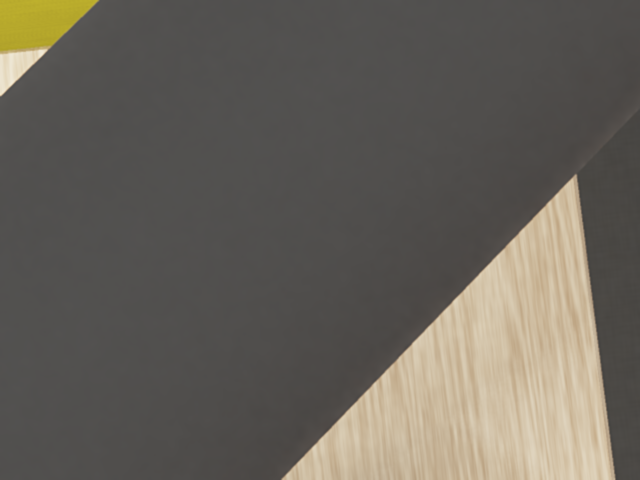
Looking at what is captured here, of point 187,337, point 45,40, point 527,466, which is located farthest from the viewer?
point 45,40

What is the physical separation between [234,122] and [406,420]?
2.370ft

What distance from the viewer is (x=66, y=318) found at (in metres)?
0.272

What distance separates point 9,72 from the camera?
100.6cm

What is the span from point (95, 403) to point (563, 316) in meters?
0.739

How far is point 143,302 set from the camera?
27.3cm

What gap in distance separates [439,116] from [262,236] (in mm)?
32

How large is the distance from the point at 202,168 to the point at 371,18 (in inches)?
1.29

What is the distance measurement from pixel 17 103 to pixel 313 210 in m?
0.049

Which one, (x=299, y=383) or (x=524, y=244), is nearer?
(x=299, y=383)

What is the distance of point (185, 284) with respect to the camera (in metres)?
0.274

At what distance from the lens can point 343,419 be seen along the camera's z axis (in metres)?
0.989

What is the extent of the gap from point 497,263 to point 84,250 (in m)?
0.734

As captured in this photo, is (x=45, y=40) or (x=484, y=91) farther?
(x=45, y=40)

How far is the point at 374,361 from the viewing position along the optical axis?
300mm

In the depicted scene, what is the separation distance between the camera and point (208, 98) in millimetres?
278

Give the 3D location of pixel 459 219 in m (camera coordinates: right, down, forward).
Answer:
(0.021, -0.003, 0.292)

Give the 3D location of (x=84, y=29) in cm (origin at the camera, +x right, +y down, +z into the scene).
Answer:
(-3.6, -3.2, 29.6)

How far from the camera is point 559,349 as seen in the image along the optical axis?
0.993 m

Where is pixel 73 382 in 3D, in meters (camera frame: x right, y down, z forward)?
(-0.034, 0.020, 0.271)

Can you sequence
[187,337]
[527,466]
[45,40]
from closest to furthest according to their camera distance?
1. [187,337]
2. [527,466]
3. [45,40]

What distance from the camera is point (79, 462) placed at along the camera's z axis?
0.272 metres
